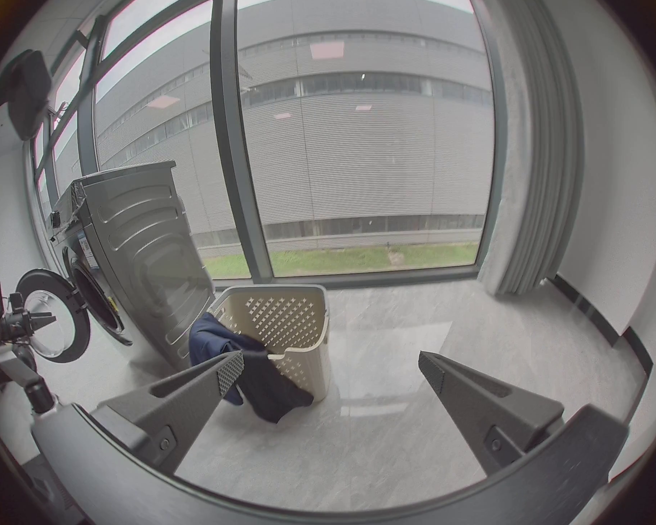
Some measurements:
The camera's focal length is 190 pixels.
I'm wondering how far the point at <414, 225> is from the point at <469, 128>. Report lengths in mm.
656 millimetres
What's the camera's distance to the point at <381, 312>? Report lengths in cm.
93.9 centimetres
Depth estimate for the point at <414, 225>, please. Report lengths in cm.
103.3 centimetres
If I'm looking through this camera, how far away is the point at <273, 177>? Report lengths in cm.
91.5 centimetres
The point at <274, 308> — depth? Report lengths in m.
0.654 metres
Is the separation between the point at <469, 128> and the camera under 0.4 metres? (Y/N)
N
